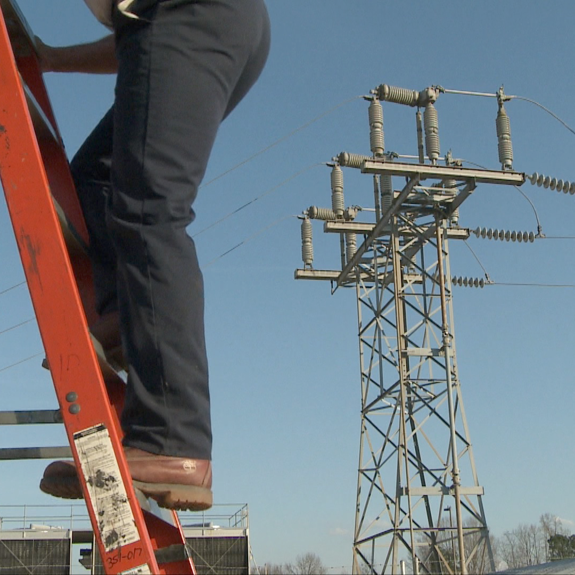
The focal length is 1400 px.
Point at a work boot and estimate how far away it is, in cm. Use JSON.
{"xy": [146, 478], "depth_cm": 259.3}
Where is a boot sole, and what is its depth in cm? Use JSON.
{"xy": [148, 489], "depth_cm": 259.2}
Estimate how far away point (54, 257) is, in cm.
262.0
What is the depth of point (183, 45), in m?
2.78
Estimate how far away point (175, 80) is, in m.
2.76
